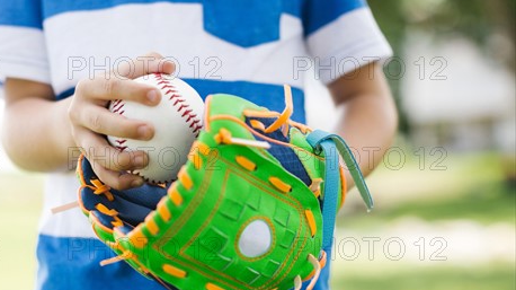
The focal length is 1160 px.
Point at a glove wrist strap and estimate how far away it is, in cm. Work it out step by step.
Pixel: (334, 178)
Endpoints: (329, 253), (334, 133)
Span in pixels = sqrt((334 - 329)^2 + (253 - 133)^2) = 120 px
True span ≈ 8.4 cm
Depth = focal length * true span / span in pixels = 1160 * 8.4 / 120 = 81.2 cm
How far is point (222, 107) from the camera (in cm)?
75.3
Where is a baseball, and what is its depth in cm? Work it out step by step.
Pixel: (166, 124)
Endpoints: (154, 183), (172, 77)
Span in pixels = sqrt((172 - 154)^2 + (183 - 77)^2) = 108 px
True span ≈ 7.3 cm
Depth = focal length * true span / span in pixels = 1160 * 7.3 / 108 = 78.4 cm
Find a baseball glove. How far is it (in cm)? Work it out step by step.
Pixel: (231, 209)
Endpoints: (107, 243), (359, 173)
Span in pixels = sqrt((359 - 107)^2 + (243 - 173)^2) = 262 px
True span ≈ 17.6 cm
Depth = focal length * true span / span in pixels = 1160 * 17.6 / 262 = 77.9 cm
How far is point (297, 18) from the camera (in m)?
0.95
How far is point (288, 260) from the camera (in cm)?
79.2
